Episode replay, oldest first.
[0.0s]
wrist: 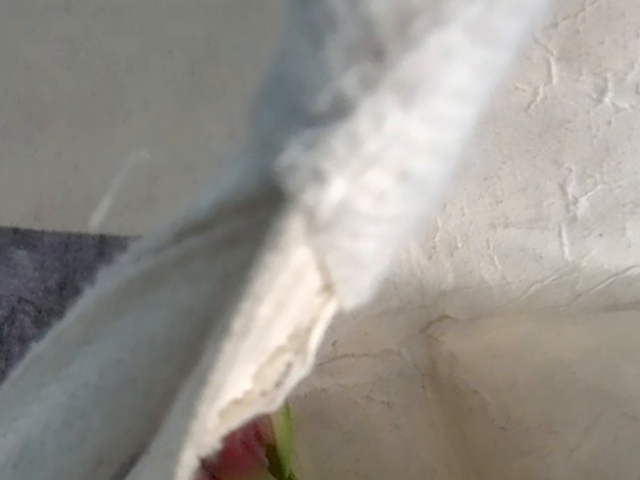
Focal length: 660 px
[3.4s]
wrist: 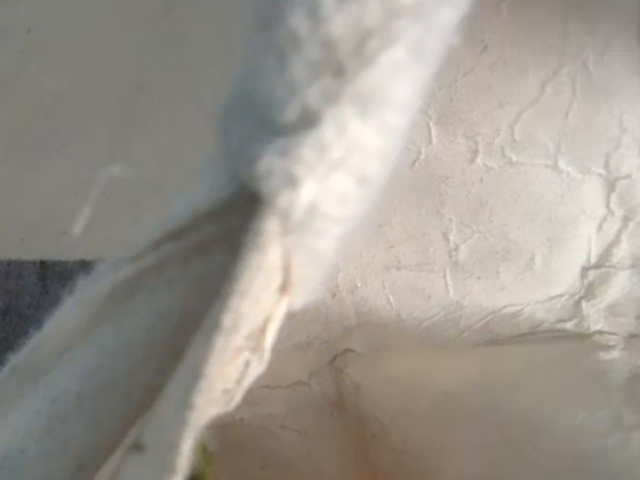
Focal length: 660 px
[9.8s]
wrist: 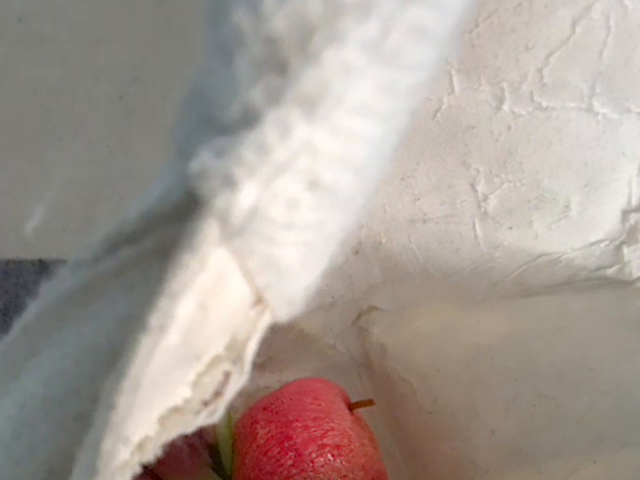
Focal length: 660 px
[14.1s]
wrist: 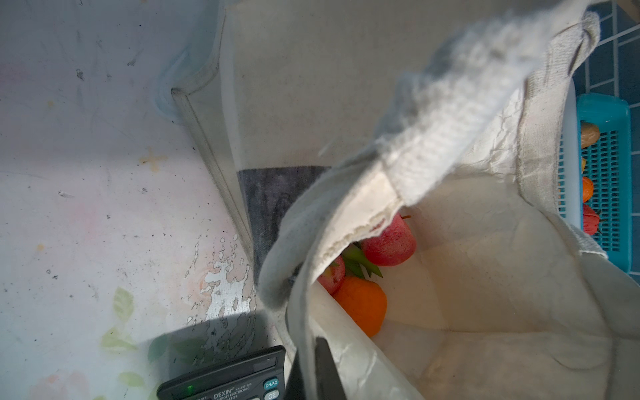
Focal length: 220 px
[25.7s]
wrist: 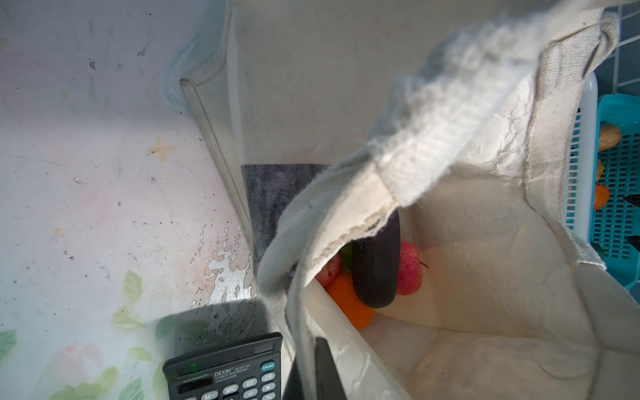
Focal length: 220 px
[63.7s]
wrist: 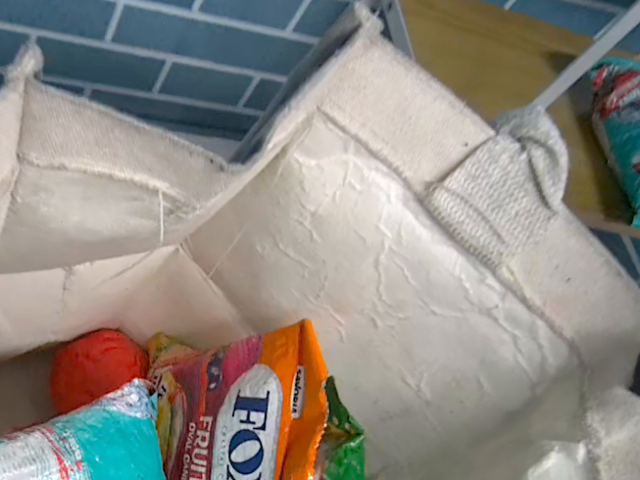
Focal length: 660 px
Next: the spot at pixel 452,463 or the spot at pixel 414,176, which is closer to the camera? The spot at pixel 414,176
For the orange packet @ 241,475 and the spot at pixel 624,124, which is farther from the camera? The spot at pixel 624,124
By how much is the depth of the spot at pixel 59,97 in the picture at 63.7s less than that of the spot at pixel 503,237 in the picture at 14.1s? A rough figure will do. 2 in
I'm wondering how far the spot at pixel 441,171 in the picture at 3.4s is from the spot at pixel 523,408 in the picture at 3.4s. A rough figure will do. 4 in
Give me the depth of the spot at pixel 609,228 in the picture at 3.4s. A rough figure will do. 11 in
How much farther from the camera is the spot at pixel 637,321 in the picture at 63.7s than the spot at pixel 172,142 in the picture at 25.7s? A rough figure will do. 2 in
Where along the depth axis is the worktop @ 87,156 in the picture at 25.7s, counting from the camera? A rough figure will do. 8 in
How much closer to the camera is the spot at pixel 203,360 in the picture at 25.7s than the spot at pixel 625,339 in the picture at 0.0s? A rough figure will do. 2 in
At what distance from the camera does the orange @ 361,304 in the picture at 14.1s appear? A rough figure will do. 10 in
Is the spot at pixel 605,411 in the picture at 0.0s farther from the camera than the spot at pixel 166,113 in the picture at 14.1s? Yes
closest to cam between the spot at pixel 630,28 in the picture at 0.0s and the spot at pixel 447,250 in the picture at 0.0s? The spot at pixel 630,28 in the picture at 0.0s
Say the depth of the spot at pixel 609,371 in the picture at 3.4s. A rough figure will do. 11 in
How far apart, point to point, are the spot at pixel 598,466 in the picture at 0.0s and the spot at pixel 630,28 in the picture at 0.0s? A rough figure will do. 5 in
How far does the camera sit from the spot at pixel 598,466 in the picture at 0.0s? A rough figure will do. 11 in
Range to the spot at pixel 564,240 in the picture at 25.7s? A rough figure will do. 8 in
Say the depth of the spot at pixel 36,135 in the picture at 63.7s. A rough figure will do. 7 in
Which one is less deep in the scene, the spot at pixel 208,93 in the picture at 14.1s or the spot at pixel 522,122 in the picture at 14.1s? The spot at pixel 522,122 in the picture at 14.1s
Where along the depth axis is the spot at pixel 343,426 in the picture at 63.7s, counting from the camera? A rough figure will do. 13 in
